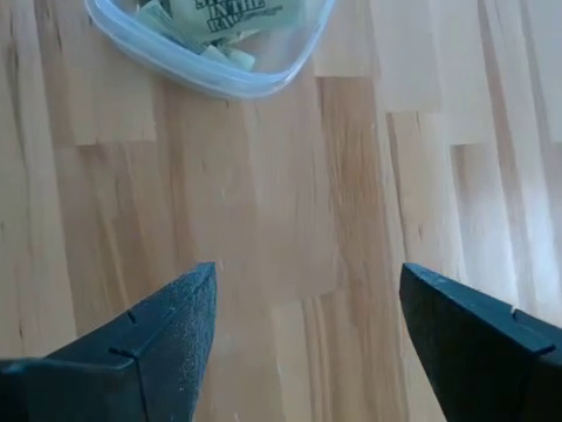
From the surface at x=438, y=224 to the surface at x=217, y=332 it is 148 millimeters.
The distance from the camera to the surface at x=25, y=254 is 154 millimeters.
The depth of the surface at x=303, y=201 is 203 millimeters.
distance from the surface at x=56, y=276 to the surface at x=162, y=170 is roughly 63 millimeters
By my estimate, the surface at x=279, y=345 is 192 millimeters from the camera.
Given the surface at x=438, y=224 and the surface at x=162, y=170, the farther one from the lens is the surface at x=438, y=224.
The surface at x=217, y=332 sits 181 millimeters from the camera.
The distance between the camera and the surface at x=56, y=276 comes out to 157 millimeters.
